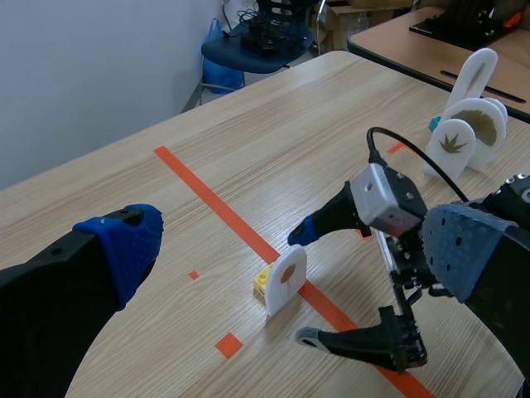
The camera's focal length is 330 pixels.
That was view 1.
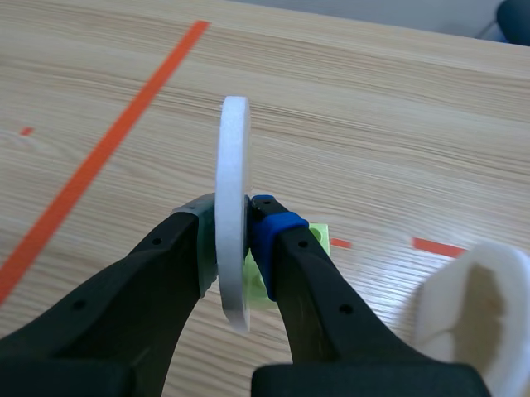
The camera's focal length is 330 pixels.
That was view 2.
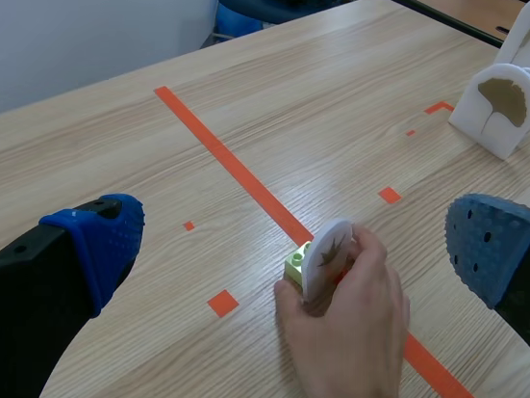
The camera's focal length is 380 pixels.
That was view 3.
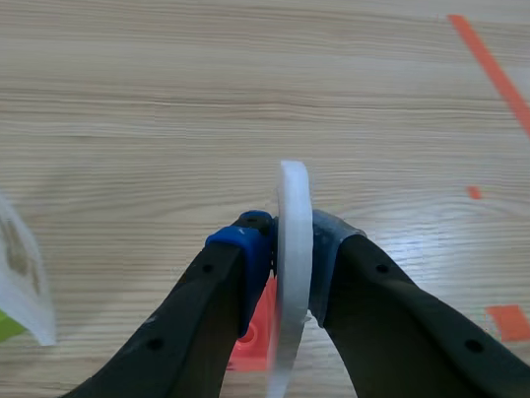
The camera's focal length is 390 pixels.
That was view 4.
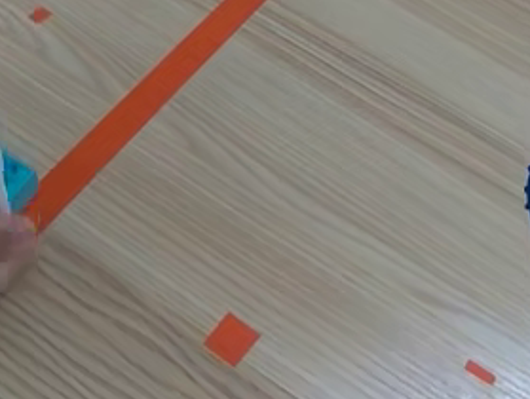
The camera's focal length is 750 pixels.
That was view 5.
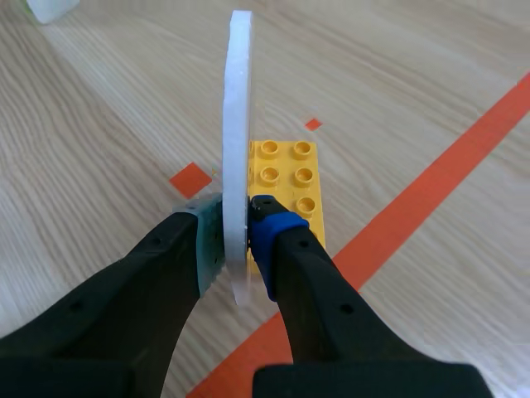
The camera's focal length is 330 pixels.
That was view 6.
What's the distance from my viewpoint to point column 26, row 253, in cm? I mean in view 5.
33.6
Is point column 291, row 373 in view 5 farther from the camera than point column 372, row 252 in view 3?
yes
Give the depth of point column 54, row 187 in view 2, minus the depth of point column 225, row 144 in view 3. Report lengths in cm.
-19.0
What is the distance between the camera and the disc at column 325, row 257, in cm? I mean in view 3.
29.9
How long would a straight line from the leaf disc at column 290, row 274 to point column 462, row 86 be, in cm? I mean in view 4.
29.7
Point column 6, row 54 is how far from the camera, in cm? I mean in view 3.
82.6
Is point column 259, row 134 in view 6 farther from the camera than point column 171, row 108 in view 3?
no
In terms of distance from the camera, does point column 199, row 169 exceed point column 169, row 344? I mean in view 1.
yes
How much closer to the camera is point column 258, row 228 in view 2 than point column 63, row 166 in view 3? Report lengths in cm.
31.7
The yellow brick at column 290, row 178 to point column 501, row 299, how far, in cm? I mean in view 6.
11.8
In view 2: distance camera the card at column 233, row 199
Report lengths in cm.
8.4
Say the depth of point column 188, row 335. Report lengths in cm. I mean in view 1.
32.5
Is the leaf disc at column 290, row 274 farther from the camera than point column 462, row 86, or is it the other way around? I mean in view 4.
point column 462, row 86
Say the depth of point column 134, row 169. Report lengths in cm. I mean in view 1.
48.9
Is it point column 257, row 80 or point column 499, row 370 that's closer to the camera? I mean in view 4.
point column 499, row 370
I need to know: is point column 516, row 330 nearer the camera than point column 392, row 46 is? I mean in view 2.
yes
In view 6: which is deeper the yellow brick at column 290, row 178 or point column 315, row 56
point column 315, row 56
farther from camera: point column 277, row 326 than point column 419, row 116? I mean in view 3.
no
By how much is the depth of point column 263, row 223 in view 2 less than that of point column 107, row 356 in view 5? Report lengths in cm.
23.9
